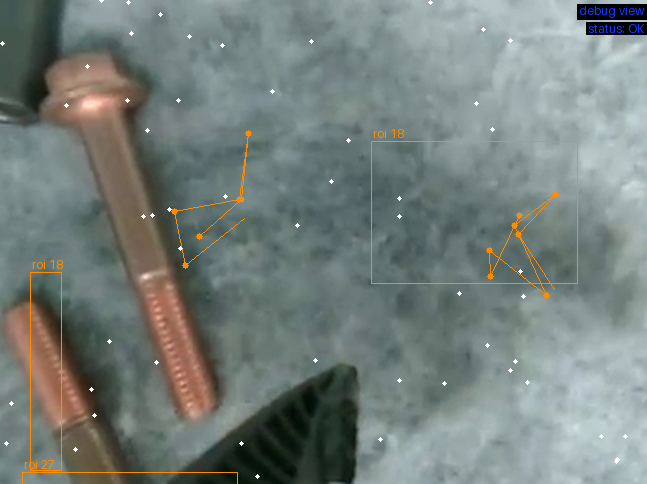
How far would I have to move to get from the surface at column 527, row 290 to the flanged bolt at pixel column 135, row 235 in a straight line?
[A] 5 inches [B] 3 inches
[B]
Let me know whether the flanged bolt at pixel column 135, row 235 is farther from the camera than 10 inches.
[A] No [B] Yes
[A]
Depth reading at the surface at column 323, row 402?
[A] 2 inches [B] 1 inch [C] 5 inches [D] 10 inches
[C]
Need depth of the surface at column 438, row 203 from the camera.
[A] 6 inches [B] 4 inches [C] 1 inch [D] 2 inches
[A]
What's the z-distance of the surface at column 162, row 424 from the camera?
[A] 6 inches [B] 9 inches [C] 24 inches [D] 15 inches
[A]
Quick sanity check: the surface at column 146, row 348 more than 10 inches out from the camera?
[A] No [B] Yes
[A]
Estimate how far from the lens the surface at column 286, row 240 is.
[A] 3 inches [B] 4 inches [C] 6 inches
[C]
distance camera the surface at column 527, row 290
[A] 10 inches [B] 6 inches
[B]
